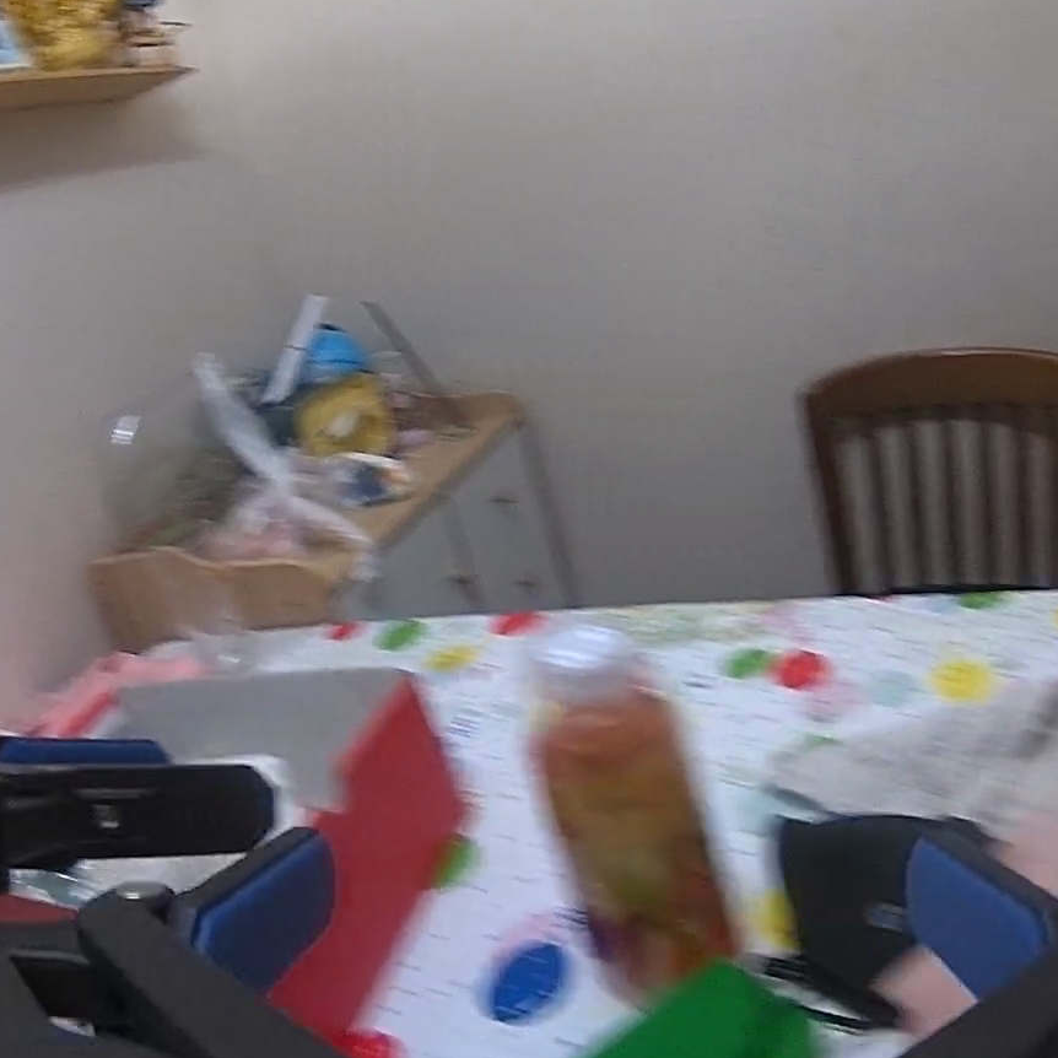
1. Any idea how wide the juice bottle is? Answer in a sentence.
I'd put it at 5.6 centimetres.
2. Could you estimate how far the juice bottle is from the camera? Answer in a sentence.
It's about 34.2 centimetres away.
